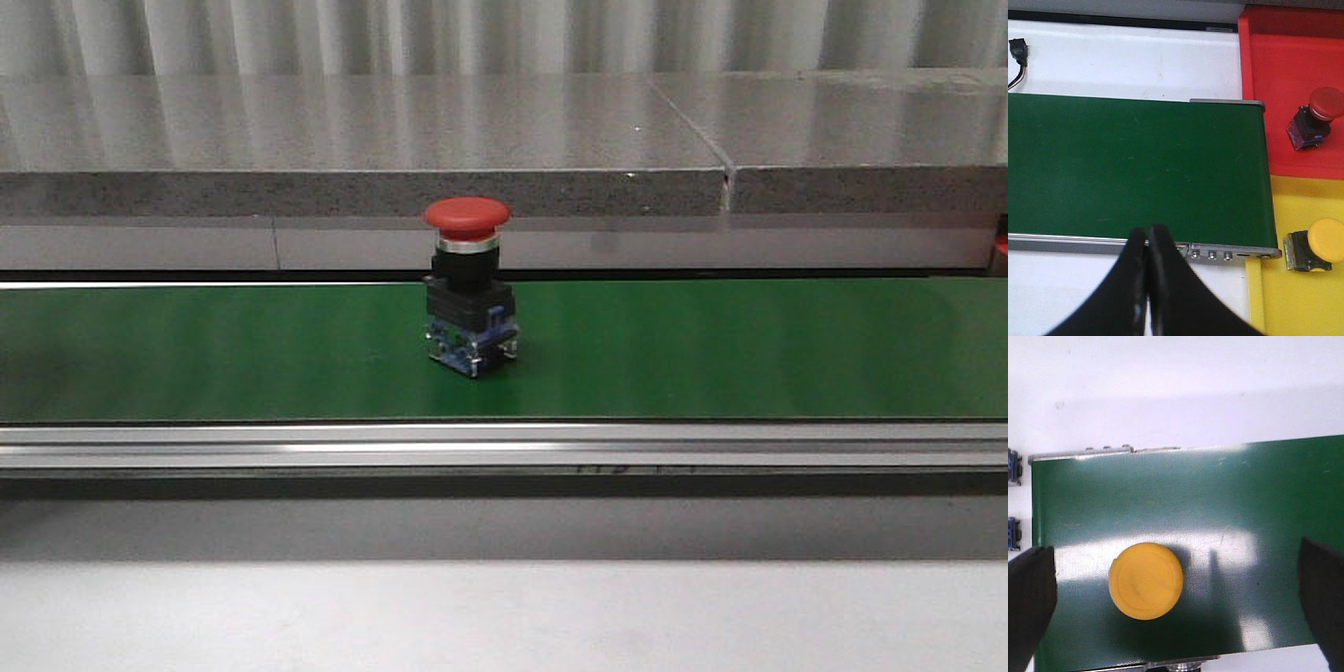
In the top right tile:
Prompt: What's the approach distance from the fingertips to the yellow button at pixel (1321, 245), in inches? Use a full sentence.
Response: Along where the gripper points, the separation between its tips and the yellow button at pixel (1321, 245) is 6.0 inches.

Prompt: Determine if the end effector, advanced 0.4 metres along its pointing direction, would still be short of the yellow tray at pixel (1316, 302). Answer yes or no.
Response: No

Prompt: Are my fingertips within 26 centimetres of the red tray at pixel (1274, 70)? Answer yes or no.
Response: No

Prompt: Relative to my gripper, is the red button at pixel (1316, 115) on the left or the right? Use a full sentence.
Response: To center on the red button at pixel (1316, 115), the arm must translate right.

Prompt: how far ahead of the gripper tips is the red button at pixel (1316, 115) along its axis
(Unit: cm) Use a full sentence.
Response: Only counting the approach direction, the red button at pixel (1316, 115) is forward of the fingertip plane by 25.7 centimetres.

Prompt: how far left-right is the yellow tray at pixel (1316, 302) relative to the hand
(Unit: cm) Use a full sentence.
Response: The left/right gap between the gripper fingers and the yellow tray at pixel (1316, 302) measures 16.3 centimetres right.

